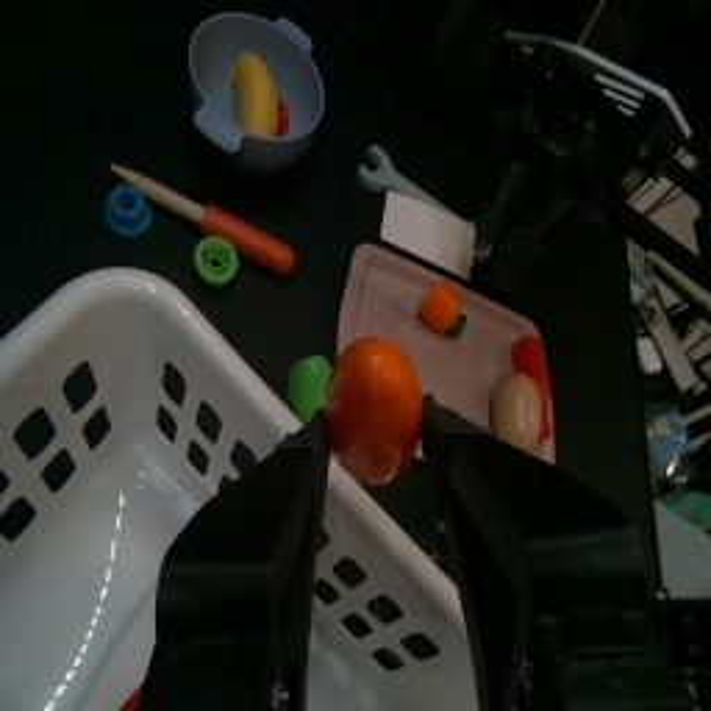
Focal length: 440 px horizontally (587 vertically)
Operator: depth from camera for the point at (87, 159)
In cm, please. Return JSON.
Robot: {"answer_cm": 33.6}
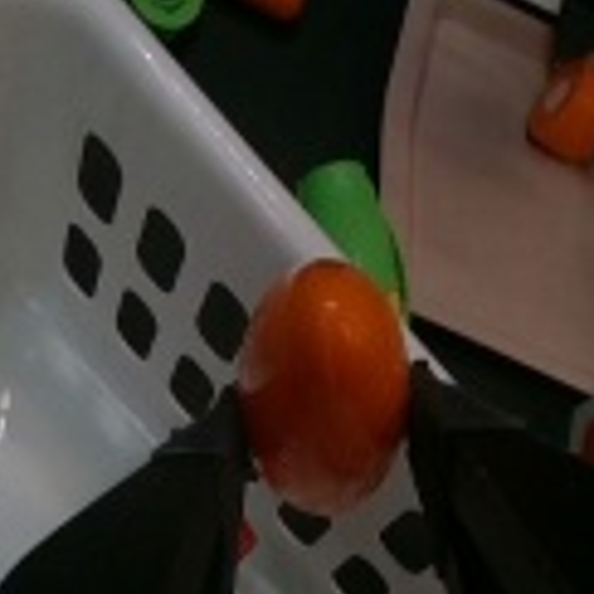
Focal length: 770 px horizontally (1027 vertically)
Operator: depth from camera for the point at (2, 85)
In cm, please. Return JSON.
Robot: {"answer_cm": 20.8}
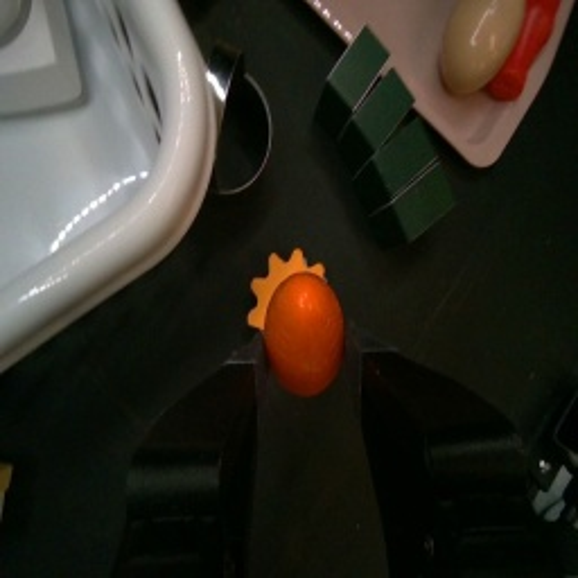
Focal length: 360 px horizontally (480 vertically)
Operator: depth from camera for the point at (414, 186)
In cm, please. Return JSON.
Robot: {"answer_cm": 21.1}
